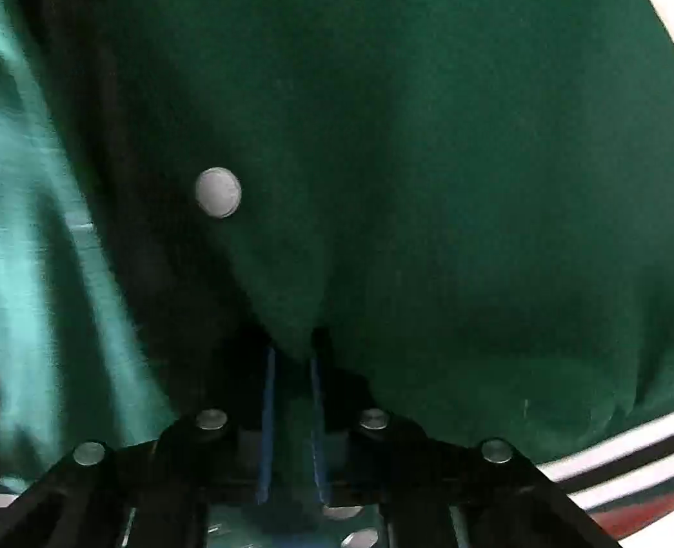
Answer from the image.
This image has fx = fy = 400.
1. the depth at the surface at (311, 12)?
6.9 cm.
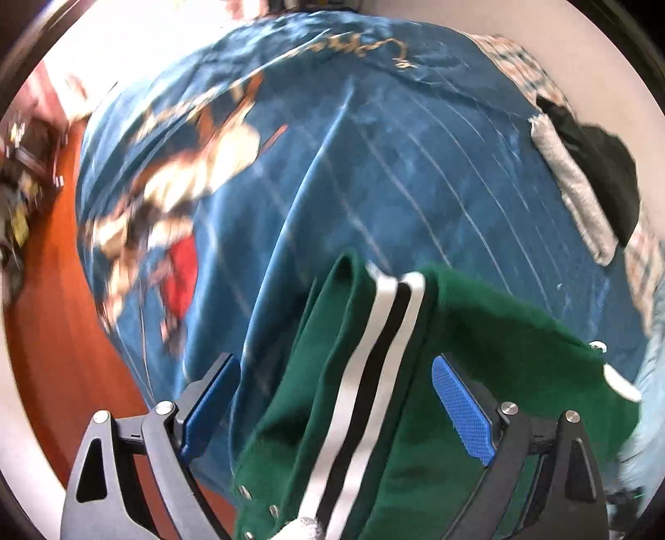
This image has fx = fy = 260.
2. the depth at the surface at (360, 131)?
23.9 cm.
